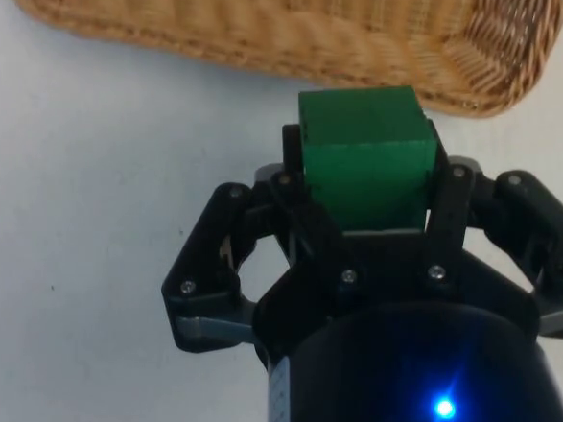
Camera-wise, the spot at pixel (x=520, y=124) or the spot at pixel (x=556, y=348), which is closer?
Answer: the spot at pixel (x=520, y=124)
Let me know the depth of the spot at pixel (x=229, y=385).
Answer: 53.3 centimetres
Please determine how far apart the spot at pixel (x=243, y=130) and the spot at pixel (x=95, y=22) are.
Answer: 13.4 centimetres
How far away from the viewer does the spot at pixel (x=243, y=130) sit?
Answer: 41.1 centimetres
